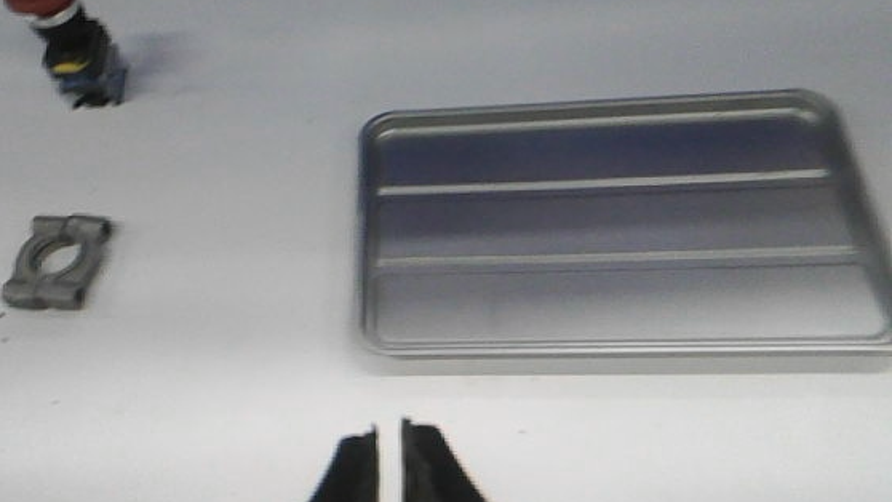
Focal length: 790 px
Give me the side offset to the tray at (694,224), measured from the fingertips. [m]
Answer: right 0.145
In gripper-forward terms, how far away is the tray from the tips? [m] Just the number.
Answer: 0.260
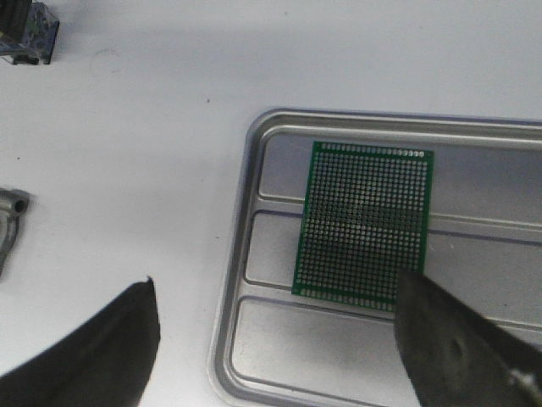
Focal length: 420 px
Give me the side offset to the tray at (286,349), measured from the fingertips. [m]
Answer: right 0.005
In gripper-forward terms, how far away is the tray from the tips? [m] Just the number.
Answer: 0.065
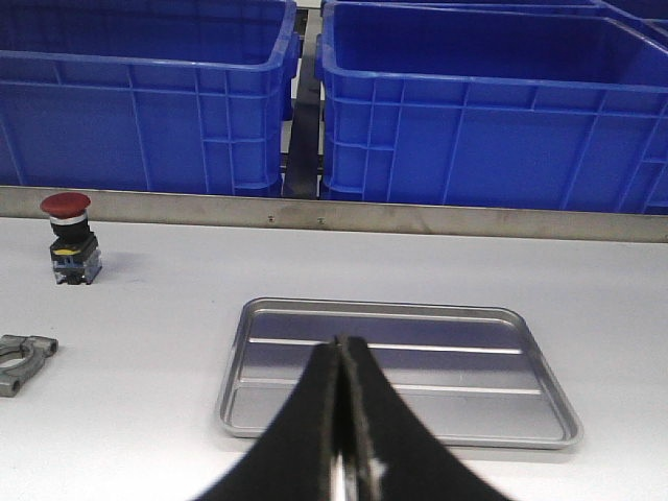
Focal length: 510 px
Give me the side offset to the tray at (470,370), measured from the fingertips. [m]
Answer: right 0.100
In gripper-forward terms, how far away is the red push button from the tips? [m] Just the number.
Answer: 0.321
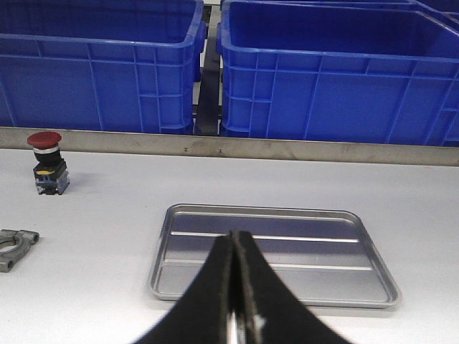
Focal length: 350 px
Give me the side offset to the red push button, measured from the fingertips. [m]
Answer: left 0.230
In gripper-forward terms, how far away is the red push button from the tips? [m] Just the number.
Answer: 0.319
